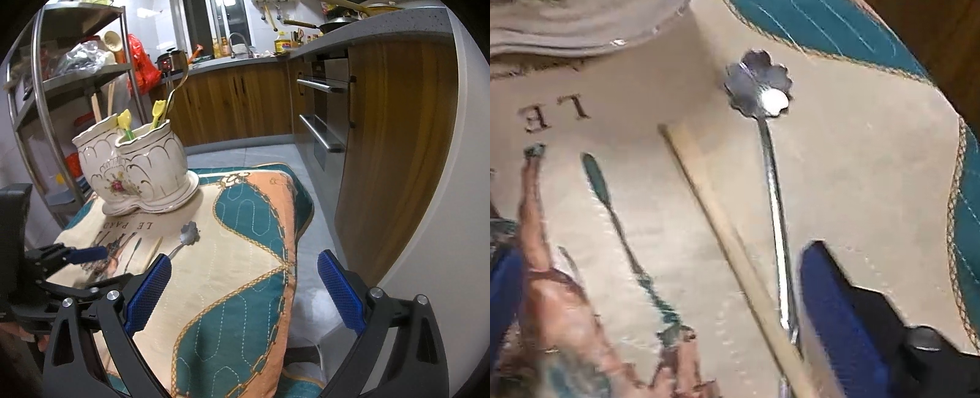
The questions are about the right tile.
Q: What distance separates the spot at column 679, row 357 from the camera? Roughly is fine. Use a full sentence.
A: The spot at column 679, row 357 has a depth from the camera of 12 cm.
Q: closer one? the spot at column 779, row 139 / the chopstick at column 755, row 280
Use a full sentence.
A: Of the chopstick at column 755, row 280 and the spot at column 779, row 139, the one nearer the lens is the chopstick at column 755, row 280.
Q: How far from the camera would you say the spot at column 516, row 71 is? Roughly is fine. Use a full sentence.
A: The camera sees the spot at column 516, row 71 at a depth of 16 cm.
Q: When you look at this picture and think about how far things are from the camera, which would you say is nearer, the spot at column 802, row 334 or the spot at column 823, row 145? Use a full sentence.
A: Between the spot at column 802, row 334 and the spot at column 823, row 145, the one more in the foreground is the spot at column 802, row 334.
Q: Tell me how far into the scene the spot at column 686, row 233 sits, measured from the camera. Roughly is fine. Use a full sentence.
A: From the lens, the spot at column 686, row 233 is about 14 cm away.
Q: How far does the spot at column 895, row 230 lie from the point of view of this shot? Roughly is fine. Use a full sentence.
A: The spot at column 895, row 230 is at a depth of 16 cm.
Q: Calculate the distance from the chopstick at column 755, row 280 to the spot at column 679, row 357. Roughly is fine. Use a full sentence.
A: The real-world distance between the chopstick at column 755, row 280 and the spot at column 679, row 357 is approximately 3 cm.
